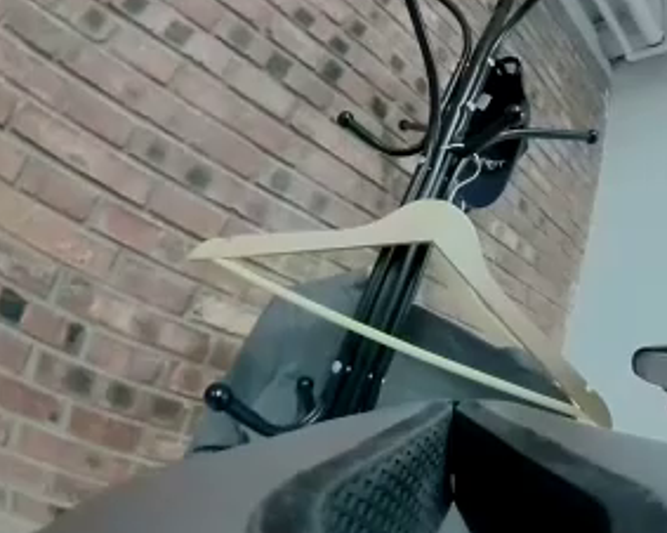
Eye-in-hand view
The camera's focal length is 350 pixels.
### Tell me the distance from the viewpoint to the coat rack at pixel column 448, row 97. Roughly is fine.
17 in

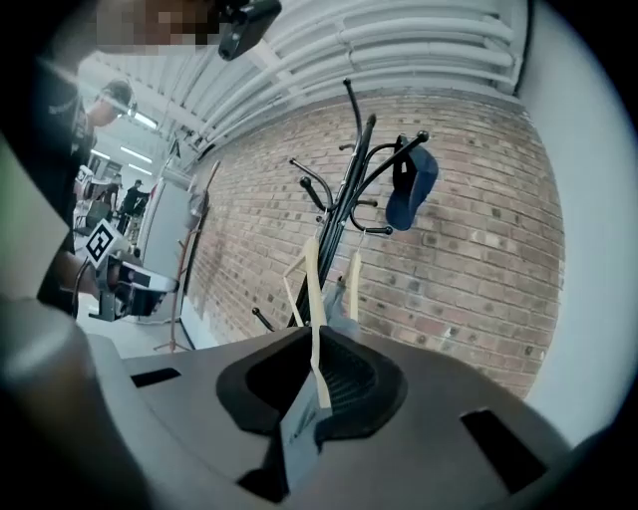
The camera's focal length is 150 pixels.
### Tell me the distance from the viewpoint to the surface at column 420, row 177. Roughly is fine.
13 in

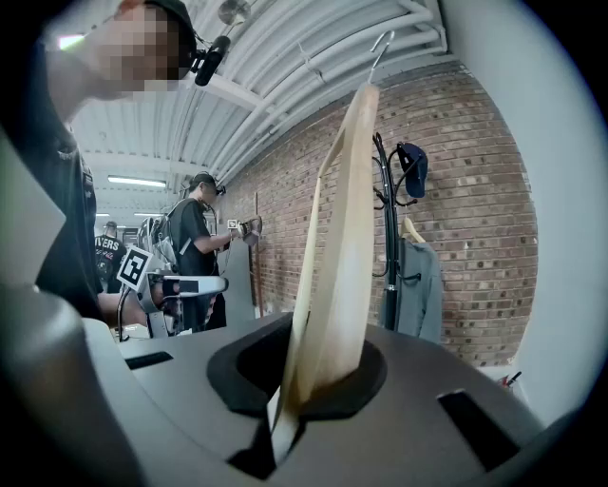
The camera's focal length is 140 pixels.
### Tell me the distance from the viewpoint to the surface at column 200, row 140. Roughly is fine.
66 in

